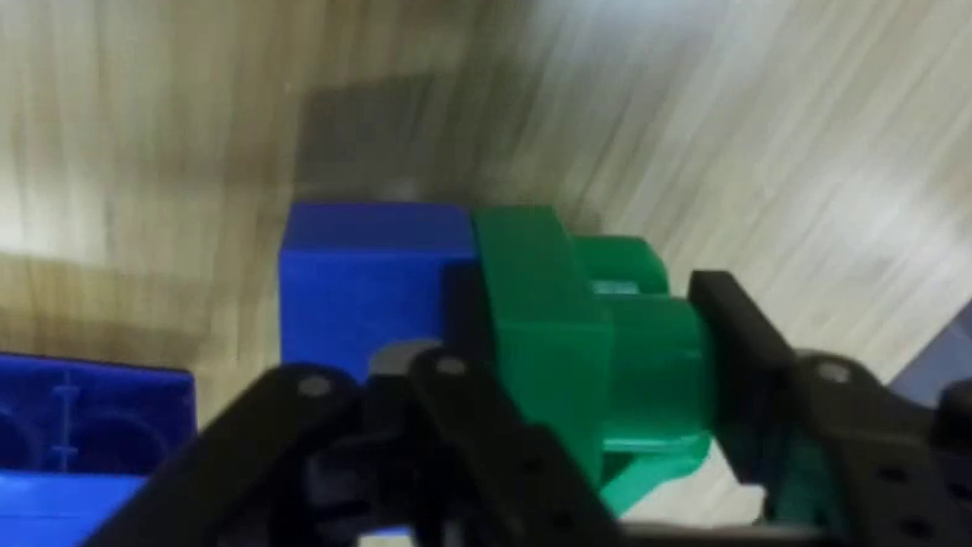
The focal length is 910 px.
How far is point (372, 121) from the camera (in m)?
0.18
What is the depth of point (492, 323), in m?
0.14
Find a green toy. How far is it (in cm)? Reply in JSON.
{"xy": [602, 343], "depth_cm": 14.2}
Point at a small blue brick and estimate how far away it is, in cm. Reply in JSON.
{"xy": [371, 253], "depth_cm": 16.4}
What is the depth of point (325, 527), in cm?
11.5
